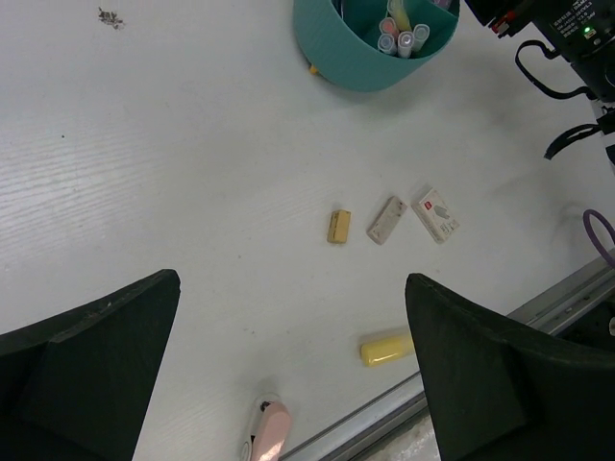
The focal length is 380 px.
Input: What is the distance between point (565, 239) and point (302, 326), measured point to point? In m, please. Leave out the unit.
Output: 0.404
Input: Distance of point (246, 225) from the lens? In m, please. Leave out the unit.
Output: 0.361
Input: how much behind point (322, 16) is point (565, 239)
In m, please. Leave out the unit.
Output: 0.198
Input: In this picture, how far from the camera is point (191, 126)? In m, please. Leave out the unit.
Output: 0.350
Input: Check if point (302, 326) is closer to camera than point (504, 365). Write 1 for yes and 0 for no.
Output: 0
